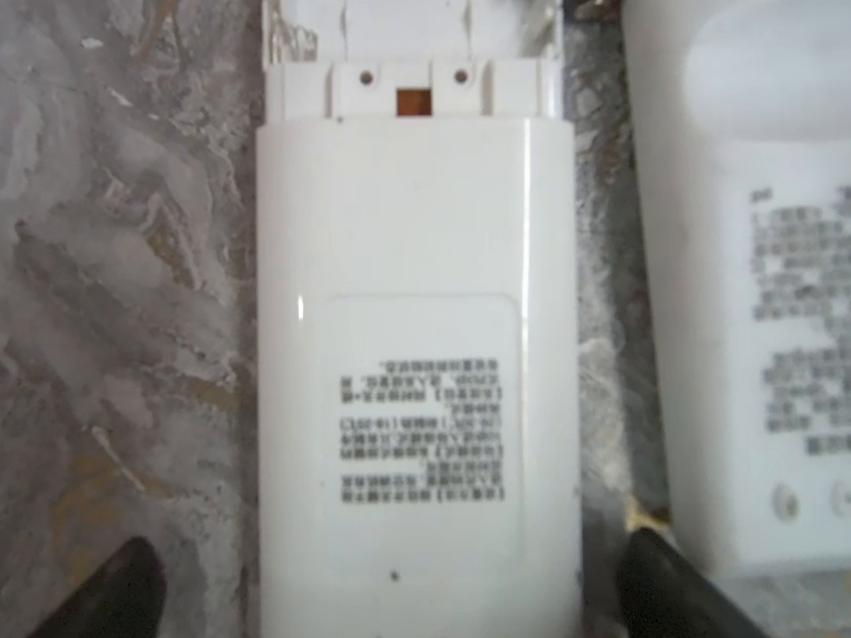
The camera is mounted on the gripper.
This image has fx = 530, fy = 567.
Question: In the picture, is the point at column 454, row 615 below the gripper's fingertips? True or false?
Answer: true

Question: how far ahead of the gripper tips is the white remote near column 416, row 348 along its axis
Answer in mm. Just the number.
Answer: 7

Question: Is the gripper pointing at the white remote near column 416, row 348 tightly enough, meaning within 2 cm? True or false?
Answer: false

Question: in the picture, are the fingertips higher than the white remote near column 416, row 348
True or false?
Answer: false

